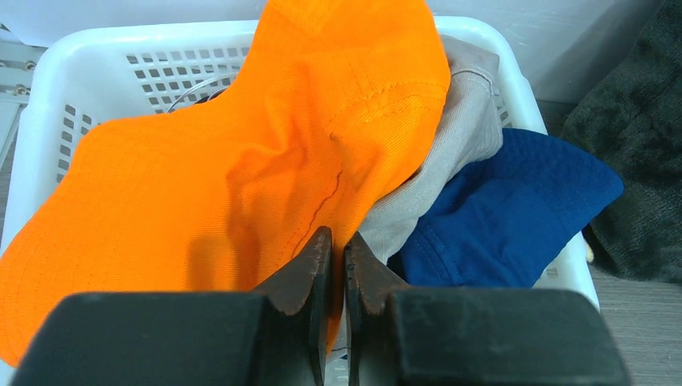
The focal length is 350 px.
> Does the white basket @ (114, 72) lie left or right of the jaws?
Left
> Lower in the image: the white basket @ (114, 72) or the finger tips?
The finger tips
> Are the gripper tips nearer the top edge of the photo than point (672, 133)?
Nope
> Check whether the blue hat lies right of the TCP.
Yep
